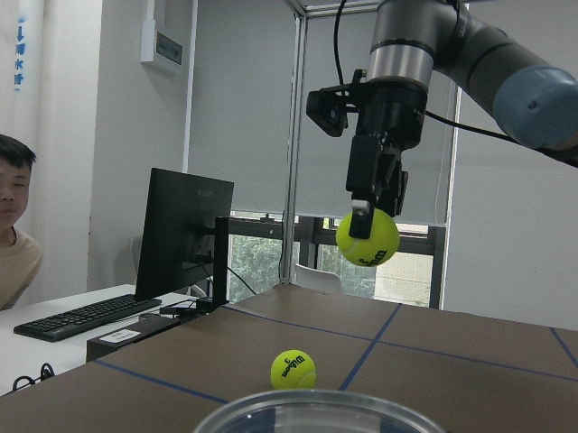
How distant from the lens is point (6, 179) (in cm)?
106.9

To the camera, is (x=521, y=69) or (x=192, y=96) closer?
(x=521, y=69)

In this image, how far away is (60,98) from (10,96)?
24.2 cm

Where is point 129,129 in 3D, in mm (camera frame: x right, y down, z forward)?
(-907, -506, 2384)

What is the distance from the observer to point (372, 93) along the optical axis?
0.469 m

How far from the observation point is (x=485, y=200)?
2.237 m

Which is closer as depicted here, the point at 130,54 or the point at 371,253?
the point at 371,253

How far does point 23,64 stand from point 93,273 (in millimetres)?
1135

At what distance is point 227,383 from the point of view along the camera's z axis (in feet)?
2.156

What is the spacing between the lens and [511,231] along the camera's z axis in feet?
7.202

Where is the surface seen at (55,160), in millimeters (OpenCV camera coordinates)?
(-1243, -310, 2229)

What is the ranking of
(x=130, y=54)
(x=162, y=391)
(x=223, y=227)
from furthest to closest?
(x=130, y=54)
(x=223, y=227)
(x=162, y=391)

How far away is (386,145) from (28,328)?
41.57 inches

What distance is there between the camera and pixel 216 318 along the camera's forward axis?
3.222 feet

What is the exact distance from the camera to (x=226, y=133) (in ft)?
9.191

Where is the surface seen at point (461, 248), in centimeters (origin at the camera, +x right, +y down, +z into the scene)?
(93.5, 16.5, 227.9)

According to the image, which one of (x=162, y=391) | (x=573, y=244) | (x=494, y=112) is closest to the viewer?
(x=494, y=112)

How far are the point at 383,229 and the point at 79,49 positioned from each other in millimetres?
2260

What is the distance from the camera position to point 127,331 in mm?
966

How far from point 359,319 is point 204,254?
0.503 m

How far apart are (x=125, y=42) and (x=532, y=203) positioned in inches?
92.02

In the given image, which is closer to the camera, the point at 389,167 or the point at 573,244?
the point at 389,167

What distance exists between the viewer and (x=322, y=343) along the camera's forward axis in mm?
878
